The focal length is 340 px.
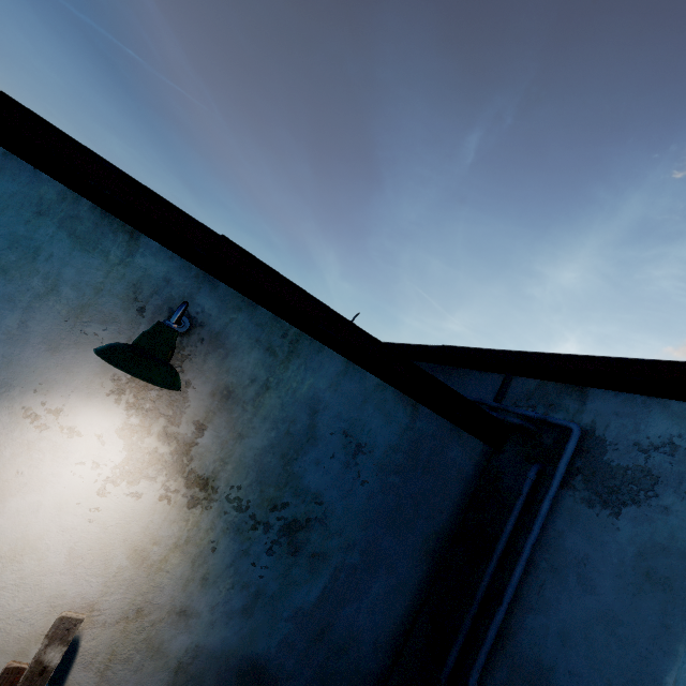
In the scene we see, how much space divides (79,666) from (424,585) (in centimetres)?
262

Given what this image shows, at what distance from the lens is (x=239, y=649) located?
256cm

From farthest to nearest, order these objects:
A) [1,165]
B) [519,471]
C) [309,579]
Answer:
1. [519,471]
2. [309,579]
3. [1,165]

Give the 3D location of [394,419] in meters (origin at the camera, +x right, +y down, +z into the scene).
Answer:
(0.45, 0.66, 2.96)

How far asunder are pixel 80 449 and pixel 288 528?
154 centimetres

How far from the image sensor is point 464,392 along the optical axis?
4125 mm

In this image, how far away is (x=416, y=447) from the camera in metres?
3.05

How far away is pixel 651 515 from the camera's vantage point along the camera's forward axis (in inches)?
85.0

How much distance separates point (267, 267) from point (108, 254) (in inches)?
39.1

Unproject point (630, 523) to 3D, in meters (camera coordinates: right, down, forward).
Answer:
(1.86, 1.17, 2.22)

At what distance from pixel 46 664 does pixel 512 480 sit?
3.49 m

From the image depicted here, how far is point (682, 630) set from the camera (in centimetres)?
182

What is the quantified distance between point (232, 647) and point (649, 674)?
2.61 metres

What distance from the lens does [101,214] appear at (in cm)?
217

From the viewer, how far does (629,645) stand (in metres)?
1.94

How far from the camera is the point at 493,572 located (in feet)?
8.77

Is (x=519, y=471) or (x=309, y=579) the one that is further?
(x=519, y=471)

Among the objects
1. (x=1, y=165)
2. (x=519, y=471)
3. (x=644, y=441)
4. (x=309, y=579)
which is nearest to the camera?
(x=1, y=165)

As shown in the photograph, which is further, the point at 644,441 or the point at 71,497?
the point at 644,441

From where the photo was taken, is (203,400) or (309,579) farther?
(309,579)

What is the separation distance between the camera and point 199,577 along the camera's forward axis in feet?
8.04

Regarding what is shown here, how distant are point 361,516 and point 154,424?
1.78 m

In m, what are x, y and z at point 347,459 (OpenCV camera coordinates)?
(0.04, 0.96, 2.82)
